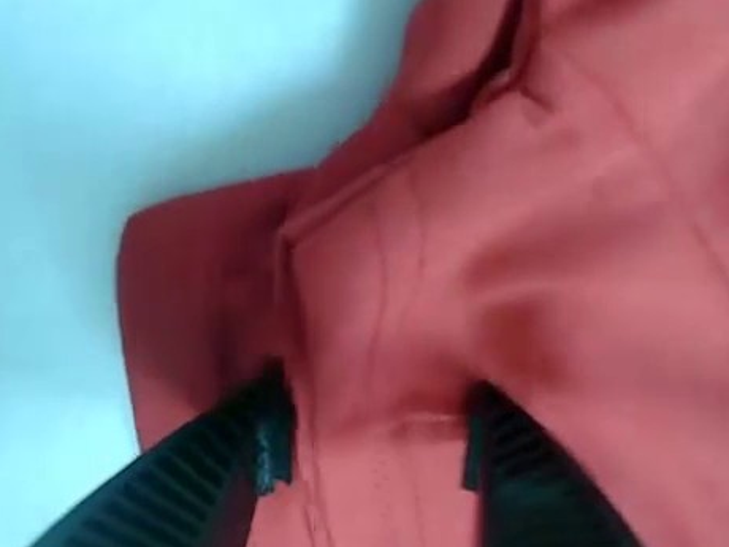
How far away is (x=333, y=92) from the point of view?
0.362 ft

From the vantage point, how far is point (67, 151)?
0.108 m

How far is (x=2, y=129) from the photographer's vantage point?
0.106 m

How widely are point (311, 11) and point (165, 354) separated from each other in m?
0.059

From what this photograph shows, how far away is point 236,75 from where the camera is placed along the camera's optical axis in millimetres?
108

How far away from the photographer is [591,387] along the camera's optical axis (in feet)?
0.447

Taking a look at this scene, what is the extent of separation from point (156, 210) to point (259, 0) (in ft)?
0.115

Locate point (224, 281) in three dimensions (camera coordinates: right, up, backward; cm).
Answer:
(-2.3, -0.1, -11.6)

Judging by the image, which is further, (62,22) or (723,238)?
(723,238)

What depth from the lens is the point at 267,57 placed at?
0.108 m

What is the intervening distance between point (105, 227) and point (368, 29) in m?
0.051

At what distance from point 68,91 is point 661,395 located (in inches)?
4.65

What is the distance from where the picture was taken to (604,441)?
0.458 ft

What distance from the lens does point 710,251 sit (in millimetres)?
131

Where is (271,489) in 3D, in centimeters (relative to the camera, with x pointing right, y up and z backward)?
(-1.6, -3.8, -12.4)

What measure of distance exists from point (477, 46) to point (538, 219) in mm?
31

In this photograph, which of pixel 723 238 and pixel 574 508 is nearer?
pixel 574 508

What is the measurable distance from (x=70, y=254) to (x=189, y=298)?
2.0 centimetres

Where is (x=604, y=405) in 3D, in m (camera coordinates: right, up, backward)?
(0.046, -0.025, -0.138)

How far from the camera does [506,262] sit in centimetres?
12.5
